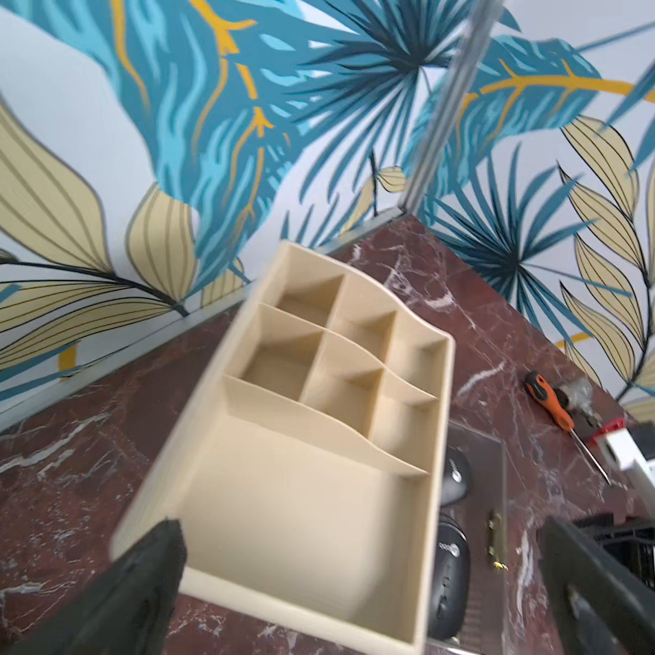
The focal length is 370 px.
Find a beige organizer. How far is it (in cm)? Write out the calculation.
Location: (301, 456)
Edge pixels: (194, 393), (436, 517)
Span in pixels = sqrt((436 - 194)^2 + (517 - 393)^2) = 272 px
Real span ≈ 16.2 cm
Distance = focal length * real span / span in pixels = 370 * 16.2 / 272 = 22.0 cm
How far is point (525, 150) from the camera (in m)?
0.638
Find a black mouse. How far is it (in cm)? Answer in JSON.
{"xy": [457, 467], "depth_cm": 39.8}
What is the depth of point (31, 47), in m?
0.258
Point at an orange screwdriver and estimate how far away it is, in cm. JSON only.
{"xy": [541, 392], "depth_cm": 60.9}
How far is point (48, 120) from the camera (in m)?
0.290
